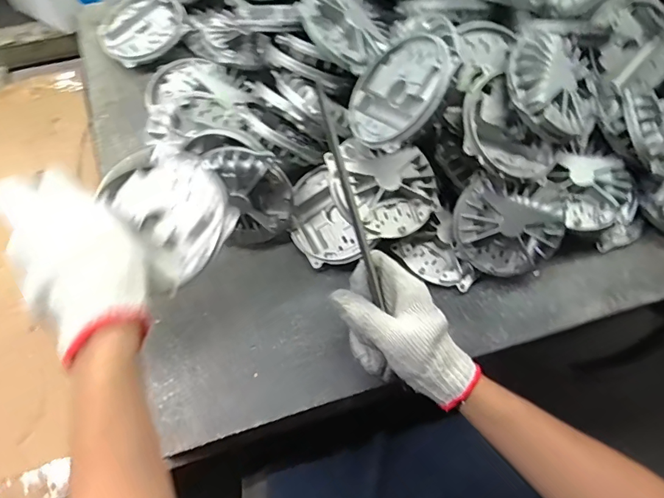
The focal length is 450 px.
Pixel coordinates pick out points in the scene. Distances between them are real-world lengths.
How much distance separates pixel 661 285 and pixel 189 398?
53.3 centimetres

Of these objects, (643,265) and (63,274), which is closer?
(63,274)

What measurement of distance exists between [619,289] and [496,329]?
0.15 m

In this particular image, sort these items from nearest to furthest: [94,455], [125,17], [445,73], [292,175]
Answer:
[94,455], [445,73], [292,175], [125,17]

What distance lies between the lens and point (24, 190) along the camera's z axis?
13.59 inches

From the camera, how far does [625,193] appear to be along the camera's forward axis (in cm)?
46.4

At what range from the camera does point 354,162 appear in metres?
0.44

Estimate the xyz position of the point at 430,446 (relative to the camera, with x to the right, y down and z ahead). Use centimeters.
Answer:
(12.3, 24.6, 55.5)

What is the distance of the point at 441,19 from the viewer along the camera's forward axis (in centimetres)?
40.7

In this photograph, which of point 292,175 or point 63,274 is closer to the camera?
point 63,274

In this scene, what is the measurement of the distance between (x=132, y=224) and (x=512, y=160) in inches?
13.77

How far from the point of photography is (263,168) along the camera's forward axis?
438mm

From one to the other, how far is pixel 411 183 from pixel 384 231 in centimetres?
5.8

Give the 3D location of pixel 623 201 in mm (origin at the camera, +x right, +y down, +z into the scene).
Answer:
(302, -49, 463)

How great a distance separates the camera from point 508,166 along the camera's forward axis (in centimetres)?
42.4

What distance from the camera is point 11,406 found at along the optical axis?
1.655 ft

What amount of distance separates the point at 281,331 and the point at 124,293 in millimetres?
192

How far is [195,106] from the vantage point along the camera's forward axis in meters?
0.50

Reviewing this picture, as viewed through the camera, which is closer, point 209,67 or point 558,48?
point 558,48

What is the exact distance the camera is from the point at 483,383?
16.14 inches

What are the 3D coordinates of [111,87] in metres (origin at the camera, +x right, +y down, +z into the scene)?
(-0.291, -0.213, 0.590)

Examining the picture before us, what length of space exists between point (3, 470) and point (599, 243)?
70.4 cm

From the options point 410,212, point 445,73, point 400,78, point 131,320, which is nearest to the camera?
point 131,320
